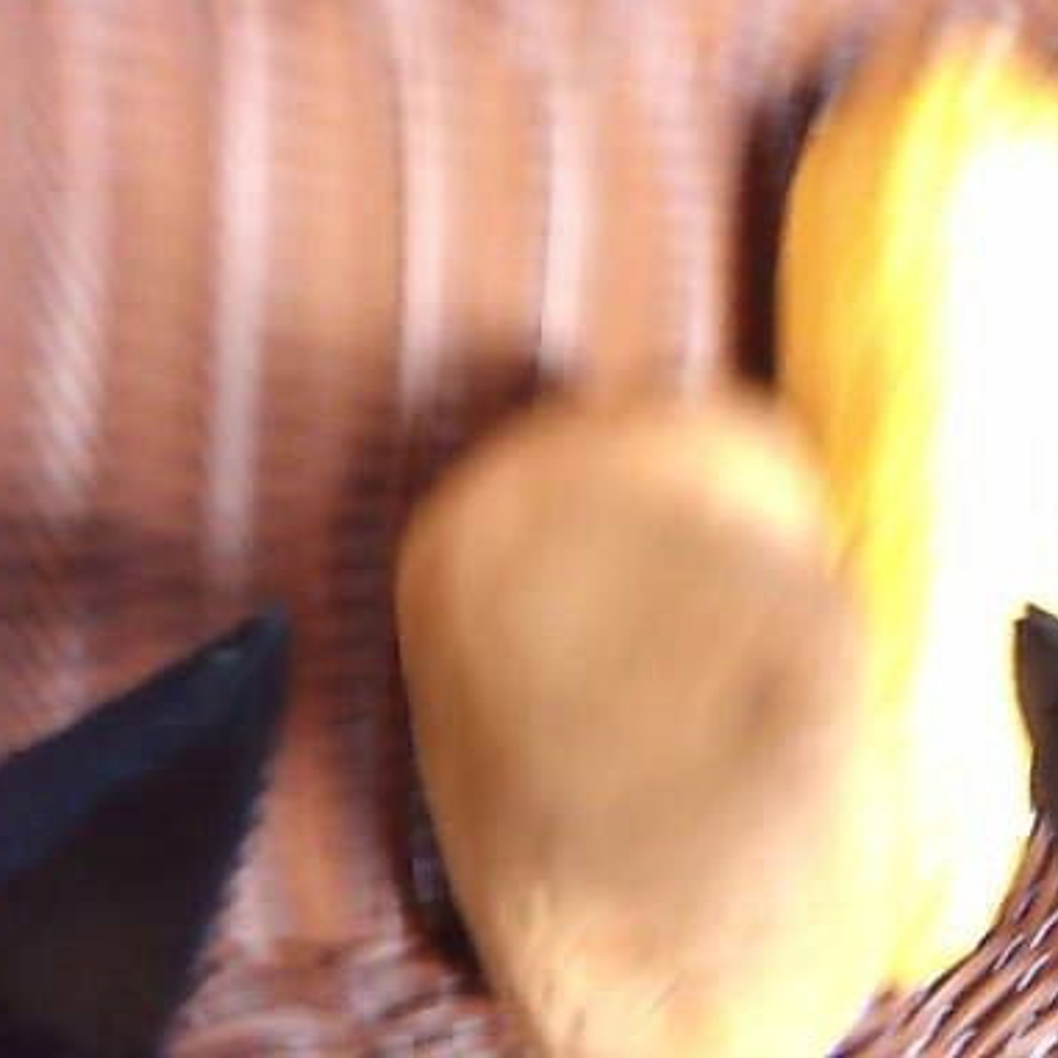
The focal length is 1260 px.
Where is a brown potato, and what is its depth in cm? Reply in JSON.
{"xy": [634, 642], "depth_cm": 16.3}
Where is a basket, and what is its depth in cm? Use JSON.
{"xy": [195, 181], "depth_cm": 18.4}
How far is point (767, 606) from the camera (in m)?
0.17
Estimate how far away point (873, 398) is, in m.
0.20
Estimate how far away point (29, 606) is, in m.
0.17
